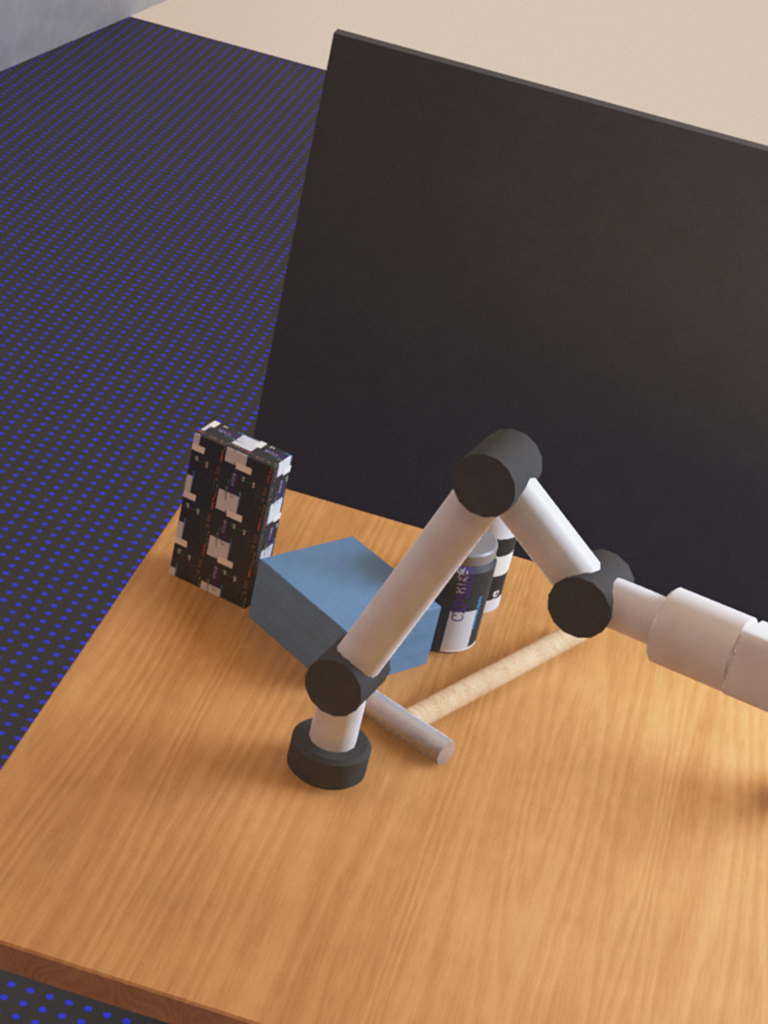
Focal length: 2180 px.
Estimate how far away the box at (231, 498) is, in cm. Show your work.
True span: about 17.6 cm
Opposite edges: (212, 593), (245, 435)
Span in pixels = sqrt((245 - 212)^2 + (593 - 435)^2) = 161 px
Depth = focal length * true span / span in pixels = 2180 * 17.6 / 161 = 238.3 cm
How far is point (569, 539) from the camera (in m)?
1.872
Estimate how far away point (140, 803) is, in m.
1.960
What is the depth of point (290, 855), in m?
1.939
